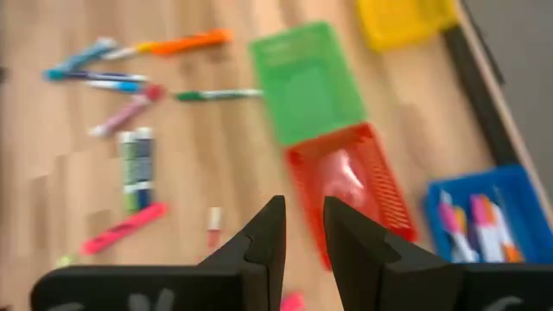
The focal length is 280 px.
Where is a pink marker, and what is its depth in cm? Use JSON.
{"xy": [152, 93], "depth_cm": 43.0}
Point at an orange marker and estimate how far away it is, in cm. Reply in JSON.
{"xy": [216, 37], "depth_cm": 43.9}
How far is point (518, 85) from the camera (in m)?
0.445
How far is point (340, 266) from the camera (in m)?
0.084
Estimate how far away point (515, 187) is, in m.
0.329
